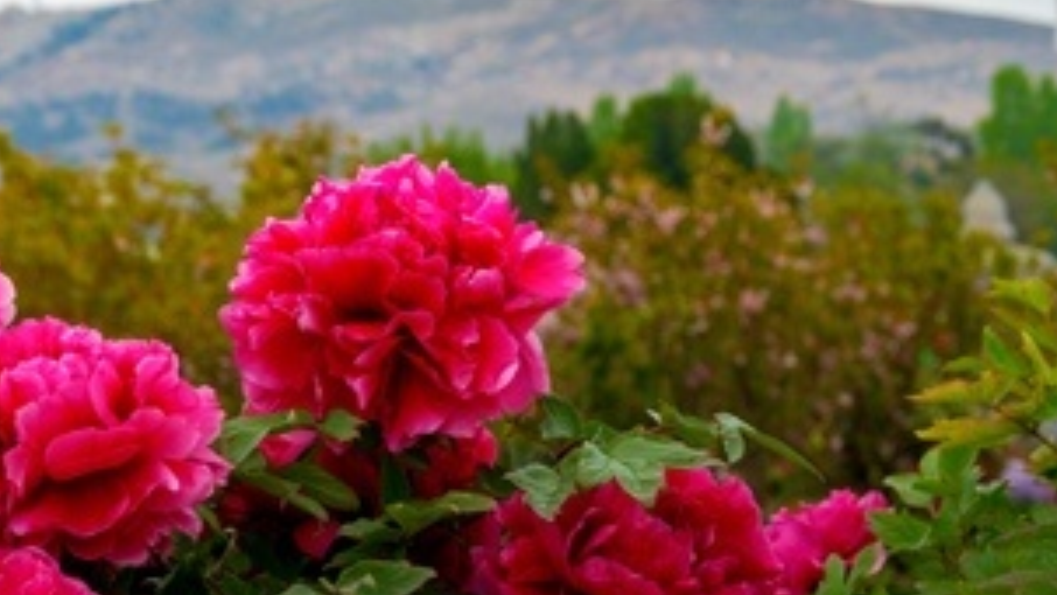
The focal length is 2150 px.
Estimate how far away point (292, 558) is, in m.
1.013
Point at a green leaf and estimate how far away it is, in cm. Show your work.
Pixel: (635, 463)
Edge pixels: (579, 467), (712, 460)
Size in pixels = √((712 - 579)² + (467 - 460)²) = 133 px
True size ≈ 5.8 cm
Distance = focal length · true size / size in pixels = 2150 · 5.8 / 133 = 93.8 cm
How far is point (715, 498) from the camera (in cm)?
99.9
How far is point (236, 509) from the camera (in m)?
1.029
